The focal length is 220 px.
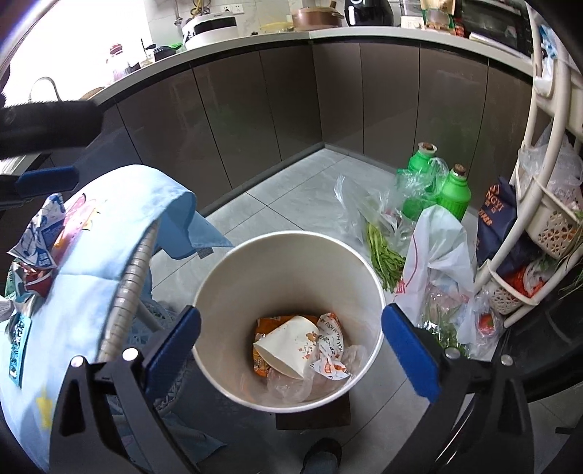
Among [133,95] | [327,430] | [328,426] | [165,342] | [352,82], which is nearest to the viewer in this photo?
[165,342]

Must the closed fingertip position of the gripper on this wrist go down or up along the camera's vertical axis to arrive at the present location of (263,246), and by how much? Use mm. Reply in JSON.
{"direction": "up", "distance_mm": 32}

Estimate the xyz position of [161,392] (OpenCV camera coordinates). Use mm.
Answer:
(-52, 59, 63)

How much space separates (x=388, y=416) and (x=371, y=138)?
1241mm

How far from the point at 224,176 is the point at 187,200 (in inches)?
32.89

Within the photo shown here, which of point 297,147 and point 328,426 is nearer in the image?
point 328,426

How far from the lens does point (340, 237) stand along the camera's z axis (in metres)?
0.88

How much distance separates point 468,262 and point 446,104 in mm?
662

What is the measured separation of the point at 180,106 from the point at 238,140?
1.141ft

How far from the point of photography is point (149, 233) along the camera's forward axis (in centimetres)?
16.8

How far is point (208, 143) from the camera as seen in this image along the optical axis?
0.89 m

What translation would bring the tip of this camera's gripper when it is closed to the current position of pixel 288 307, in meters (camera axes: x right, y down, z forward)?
(-0.009, 0.075, 0.244)

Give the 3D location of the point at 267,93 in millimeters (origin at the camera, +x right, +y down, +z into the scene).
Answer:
(-123, -737, 933)

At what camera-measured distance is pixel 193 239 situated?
0.40 m

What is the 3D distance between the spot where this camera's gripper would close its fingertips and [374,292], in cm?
11.5

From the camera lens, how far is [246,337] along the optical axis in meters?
0.33

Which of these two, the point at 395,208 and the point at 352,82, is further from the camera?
the point at 352,82

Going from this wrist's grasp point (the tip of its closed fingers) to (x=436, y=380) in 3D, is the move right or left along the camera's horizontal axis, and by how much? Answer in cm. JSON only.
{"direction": "right", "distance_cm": 4.8}

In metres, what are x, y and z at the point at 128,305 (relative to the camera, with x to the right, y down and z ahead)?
(-0.117, 0.045, 0.123)

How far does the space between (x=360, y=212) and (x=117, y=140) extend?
98.2 centimetres

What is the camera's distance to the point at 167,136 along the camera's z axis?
74.5 centimetres

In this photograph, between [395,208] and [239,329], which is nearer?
[239,329]

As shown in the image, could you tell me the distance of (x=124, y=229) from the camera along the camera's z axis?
0.541 feet

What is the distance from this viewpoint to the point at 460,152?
0.72 metres

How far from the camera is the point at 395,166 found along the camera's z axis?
107.3 centimetres

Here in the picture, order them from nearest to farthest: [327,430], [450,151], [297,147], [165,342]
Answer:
[165,342] → [327,430] → [450,151] → [297,147]

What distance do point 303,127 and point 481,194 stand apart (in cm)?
103.8
